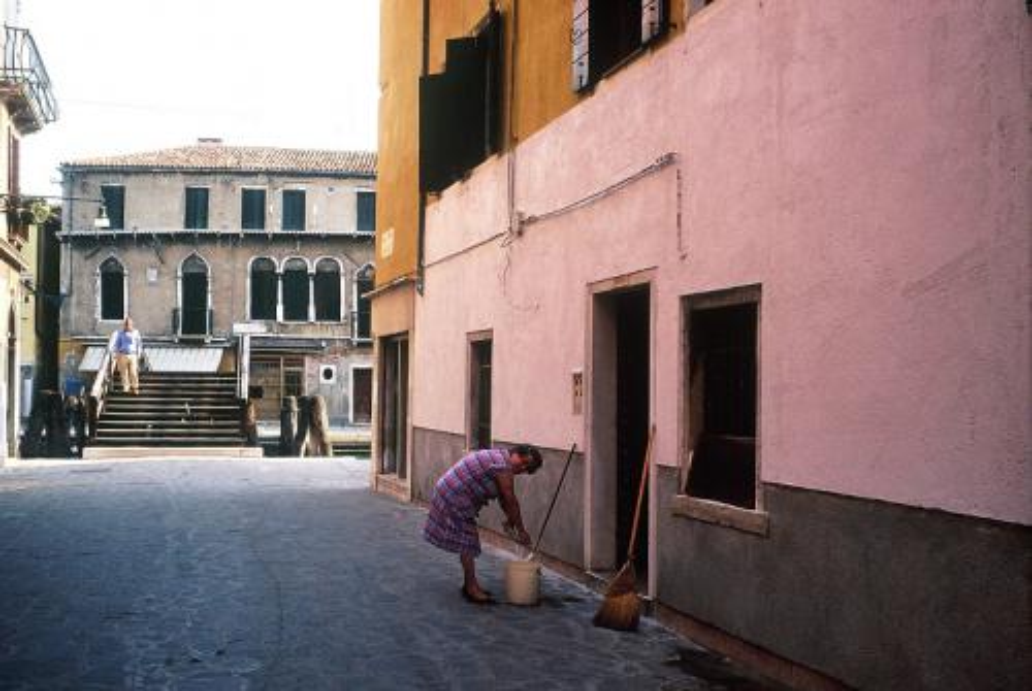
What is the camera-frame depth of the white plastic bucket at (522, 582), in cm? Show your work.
Edge pixels: (522, 559), (522, 606)
Real size across the line of sight ≈ 33.6 cm
Apparent size = 606 − 559 = 47 px
Focal length ≈ 1220 px
Distance from the camera = focal length × real size ÷ apparent size = 1220 × 33.6 ÷ 47 = 872.2 cm
